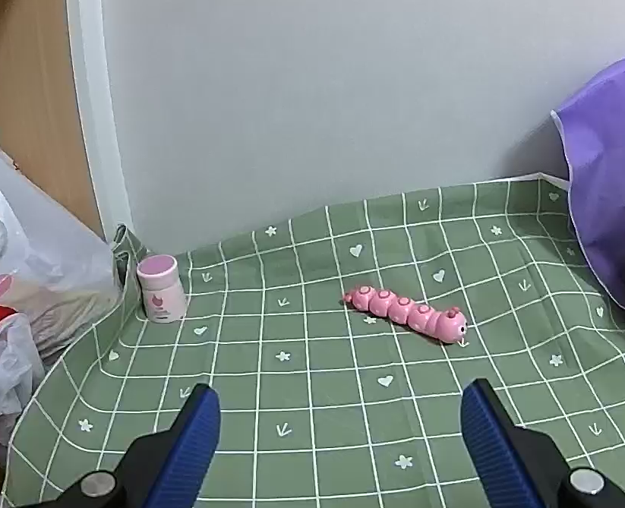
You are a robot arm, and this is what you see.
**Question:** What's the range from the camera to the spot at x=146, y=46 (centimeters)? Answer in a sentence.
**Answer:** The spot at x=146, y=46 appears at a camera distance of 48.8 cm.

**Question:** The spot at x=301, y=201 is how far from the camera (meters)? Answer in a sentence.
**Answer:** The spot at x=301, y=201 sits 0.592 m from the camera.

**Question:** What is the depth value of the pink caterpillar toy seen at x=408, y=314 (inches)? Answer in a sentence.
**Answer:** From where the picture was taken, the pink caterpillar toy seen at x=408, y=314 is about 19.7 in away.

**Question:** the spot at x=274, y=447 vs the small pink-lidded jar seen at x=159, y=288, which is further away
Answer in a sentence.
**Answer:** Of the spot at x=274, y=447 and the small pink-lidded jar seen at x=159, y=288, the more distant from the viewpoint is the small pink-lidded jar seen at x=159, y=288.

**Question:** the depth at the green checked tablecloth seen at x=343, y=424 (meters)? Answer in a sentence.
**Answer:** From where the picture was taken, the green checked tablecloth seen at x=343, y=424 is about 0.393 m away.

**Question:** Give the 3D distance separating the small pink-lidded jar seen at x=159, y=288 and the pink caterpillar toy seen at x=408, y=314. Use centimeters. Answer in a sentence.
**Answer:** The small pink-lidded jar seen at x=159, y=288 and the pink caterpillar toy seen at x=408, y=314 are 28.2 cm apart.

